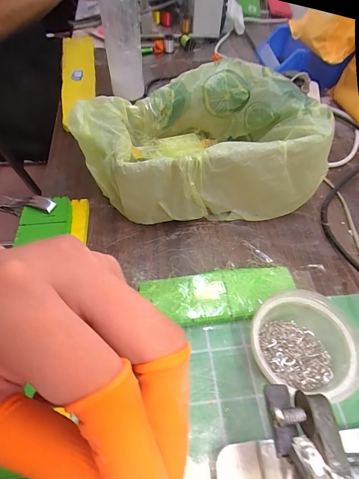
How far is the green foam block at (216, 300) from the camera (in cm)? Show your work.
Edge pixels: (146, 299), (293, 280)
True size ≈ 17.3 cm
Size in the image = √((293 - 146)² + (299 - 280)²) = 148 px
Focal length ≈ 290 px
Depth = focal length · true size / size in the image = 290 · 17.3 / 148 = 33.9 cm
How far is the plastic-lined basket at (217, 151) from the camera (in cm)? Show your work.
Edge pixels: (96, 184), (331, 113)
True size ≈ 35.1 cm
Size in the image = √((331 - 96)² + (184 - 113)²) = 245 px
Depth = focal length · true size / size in the image = 290 · 35.1 / 245 = 41.5 cm
